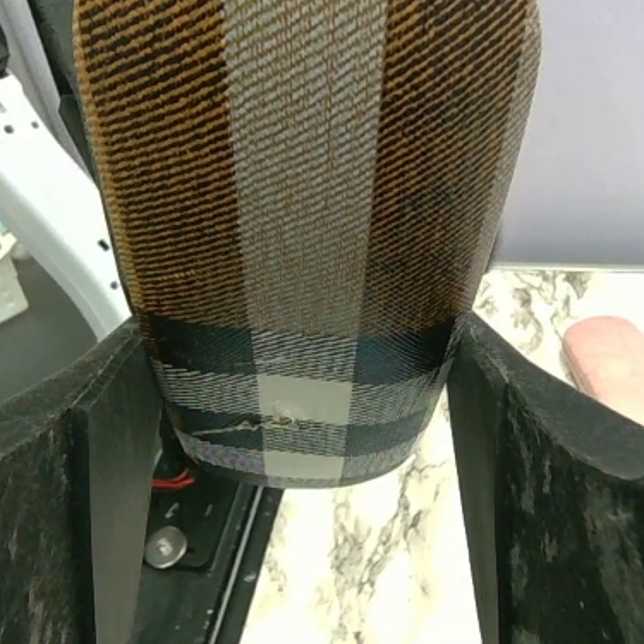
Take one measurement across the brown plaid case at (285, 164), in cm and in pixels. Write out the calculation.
Physical span ≈ 5.5 cm
Endpoints: (97, 164), (512, 164)
Span in the image = 512 - 97 = 415 px
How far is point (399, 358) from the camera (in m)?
0.11
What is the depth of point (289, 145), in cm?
8.0
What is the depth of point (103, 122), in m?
0.08
